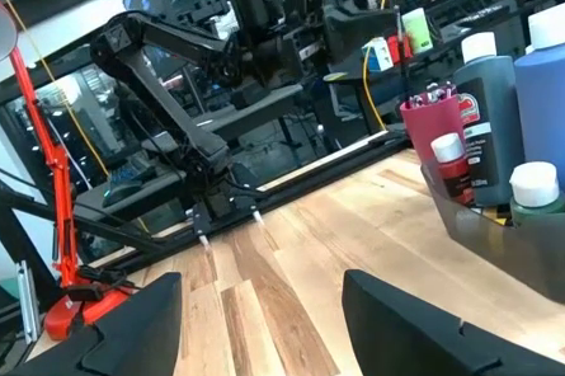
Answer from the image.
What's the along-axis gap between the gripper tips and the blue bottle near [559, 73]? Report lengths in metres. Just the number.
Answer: 0.198
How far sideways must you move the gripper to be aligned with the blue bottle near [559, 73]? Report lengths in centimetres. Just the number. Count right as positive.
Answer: 21.1
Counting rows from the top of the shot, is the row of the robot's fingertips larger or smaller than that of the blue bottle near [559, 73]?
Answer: larger
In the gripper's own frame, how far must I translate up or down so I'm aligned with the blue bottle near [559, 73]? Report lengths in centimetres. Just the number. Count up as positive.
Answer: 4.8
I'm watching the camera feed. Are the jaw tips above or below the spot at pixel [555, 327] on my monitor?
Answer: above
